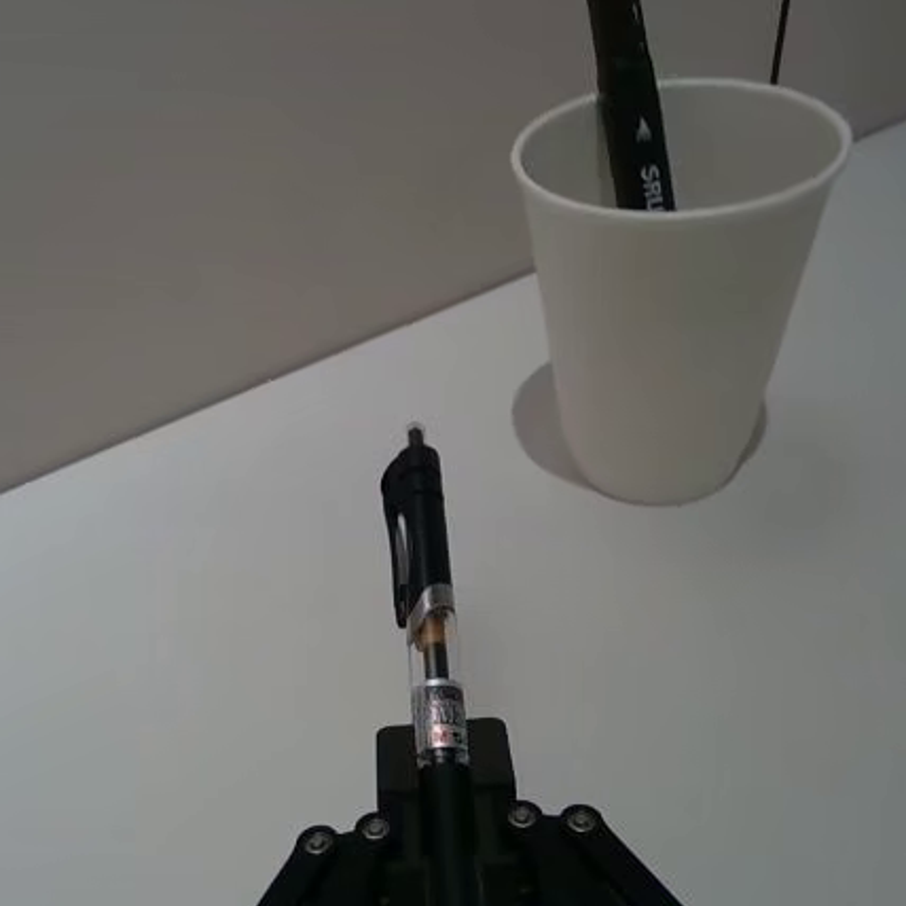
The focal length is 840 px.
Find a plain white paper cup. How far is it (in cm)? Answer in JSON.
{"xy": [669, 312], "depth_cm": 22.6}
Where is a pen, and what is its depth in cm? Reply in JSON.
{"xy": [418, 589], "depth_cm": 18.5}
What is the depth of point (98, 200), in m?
0.300
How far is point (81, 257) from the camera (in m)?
0.309
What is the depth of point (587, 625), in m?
0.252
